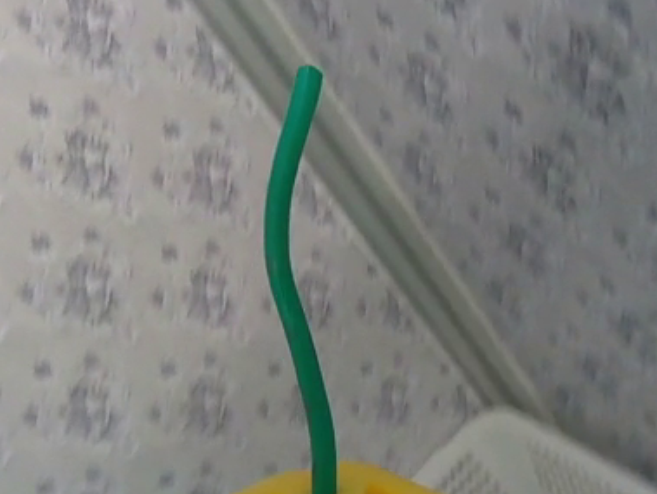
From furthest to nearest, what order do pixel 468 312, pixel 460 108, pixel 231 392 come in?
pixel 468 312, pixel 231 392, pixel 460 108

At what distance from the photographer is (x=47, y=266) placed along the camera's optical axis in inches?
17.52

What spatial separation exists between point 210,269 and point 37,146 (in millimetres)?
147

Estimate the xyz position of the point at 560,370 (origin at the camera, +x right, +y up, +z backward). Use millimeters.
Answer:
(187, -99, -548)

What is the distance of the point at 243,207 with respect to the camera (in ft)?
1.657

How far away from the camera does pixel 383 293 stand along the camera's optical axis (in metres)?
0.579

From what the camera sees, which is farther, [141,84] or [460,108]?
[141,84]

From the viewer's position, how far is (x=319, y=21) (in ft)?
1.395

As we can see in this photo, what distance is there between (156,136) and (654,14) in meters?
0.323

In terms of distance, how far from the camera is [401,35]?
0.375m

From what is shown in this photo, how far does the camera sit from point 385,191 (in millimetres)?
523

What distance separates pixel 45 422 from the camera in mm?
460

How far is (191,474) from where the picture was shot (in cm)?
51.9

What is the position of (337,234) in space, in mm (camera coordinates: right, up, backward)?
(7, 10, -548)

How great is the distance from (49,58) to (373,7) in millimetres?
210

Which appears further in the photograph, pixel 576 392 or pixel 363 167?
pixel 576 392

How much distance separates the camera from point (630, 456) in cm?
56.8

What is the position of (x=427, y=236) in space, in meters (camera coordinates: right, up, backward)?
(0.078, 0.008, -0.541)

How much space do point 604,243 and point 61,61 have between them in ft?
1.144

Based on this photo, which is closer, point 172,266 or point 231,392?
point 172,266

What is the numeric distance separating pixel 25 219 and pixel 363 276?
26.5cm

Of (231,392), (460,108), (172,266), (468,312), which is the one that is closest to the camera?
(460,108)

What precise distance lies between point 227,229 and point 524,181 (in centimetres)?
21.9
